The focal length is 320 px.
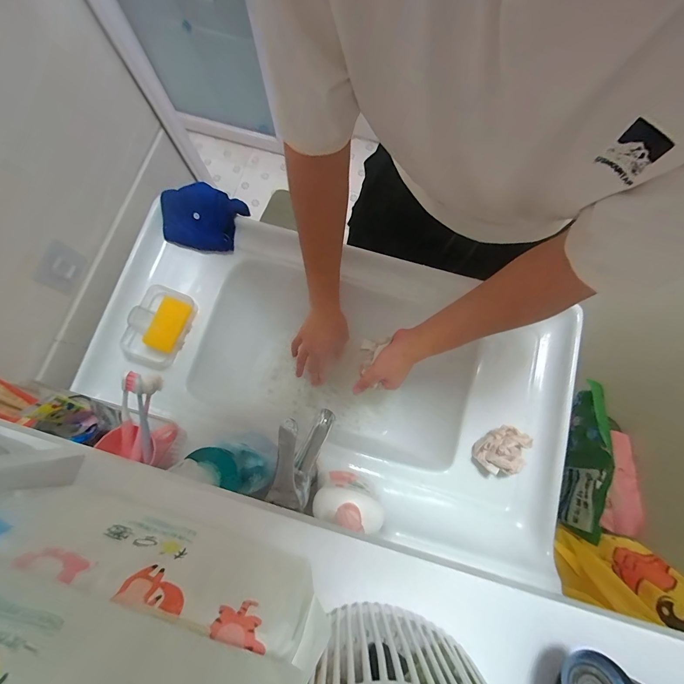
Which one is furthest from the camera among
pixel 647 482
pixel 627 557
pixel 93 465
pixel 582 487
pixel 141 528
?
pixel 647 482

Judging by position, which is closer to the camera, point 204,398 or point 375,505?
point 375,505

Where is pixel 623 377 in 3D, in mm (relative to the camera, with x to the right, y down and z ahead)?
(694, 88, 800)

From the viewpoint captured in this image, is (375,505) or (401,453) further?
(401,453)

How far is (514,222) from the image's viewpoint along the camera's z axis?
1.511 ft

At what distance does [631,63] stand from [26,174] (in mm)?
619

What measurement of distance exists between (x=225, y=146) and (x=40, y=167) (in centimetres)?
134.2

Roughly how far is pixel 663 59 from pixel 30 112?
1.982 feet

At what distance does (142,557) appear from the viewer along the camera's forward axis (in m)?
0.145

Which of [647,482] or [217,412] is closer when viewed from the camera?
[217,412]

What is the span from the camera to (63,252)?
0.486 m

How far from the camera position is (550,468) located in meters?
0.517

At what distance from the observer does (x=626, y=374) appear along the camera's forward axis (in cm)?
79.6

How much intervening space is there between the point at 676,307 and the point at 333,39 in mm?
900

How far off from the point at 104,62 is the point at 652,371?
1.183 metres

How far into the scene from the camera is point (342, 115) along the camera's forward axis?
340 mm

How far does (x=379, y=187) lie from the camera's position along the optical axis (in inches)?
23.94

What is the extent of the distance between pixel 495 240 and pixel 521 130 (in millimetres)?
315

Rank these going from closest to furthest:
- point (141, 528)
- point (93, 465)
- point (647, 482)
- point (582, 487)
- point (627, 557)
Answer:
point (141, 528), point (93, 465), point (627, 557), point (582, 487), point (647, 482)

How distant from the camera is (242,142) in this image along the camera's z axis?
1610 millimetres

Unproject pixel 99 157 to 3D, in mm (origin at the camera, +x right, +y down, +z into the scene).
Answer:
(-373, -284, 500)

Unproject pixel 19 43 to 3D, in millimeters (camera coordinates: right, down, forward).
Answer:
(-355, -329, 358)

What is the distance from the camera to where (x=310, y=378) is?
0.653m
